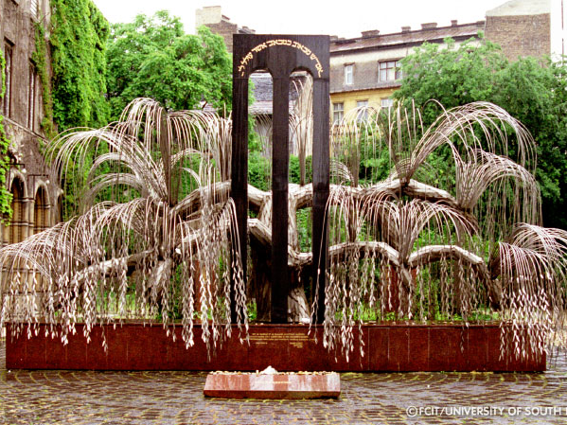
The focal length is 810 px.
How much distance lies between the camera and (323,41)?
11638 mm

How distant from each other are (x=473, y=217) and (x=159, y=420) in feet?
20.9

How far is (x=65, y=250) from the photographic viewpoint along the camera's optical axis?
36.5 ft

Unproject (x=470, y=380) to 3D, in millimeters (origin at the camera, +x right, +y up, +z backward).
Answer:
(2385, -2132, -10342)

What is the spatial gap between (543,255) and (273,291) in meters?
3.77

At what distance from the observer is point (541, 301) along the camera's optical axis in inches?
417

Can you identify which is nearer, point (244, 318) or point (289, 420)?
point (289, 420)

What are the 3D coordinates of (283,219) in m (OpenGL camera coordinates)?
(0.00, -0.09, -11.34)

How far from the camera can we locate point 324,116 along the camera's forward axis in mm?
11506

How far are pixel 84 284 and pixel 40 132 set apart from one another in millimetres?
16116

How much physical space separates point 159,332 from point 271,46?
14.2 feet

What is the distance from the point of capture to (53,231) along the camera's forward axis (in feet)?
39.0

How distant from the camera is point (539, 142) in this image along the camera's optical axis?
28.5 m

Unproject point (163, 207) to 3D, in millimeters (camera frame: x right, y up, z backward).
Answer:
(-1690, 66, -11444)

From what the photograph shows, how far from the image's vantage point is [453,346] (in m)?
11.0

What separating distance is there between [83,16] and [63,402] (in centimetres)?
2203

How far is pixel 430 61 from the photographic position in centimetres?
3170

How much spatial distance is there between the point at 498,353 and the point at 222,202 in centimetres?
438

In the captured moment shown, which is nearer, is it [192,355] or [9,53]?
[192,355]

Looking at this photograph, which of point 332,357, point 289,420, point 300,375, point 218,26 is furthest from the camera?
point 218,26

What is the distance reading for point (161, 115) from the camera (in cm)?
1160

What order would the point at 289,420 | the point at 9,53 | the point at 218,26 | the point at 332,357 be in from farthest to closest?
the point at 218,26
the point at 9,53
the point at 332,357
the point at 289,420

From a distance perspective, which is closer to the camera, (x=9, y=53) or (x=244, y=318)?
(x=244, y=318)
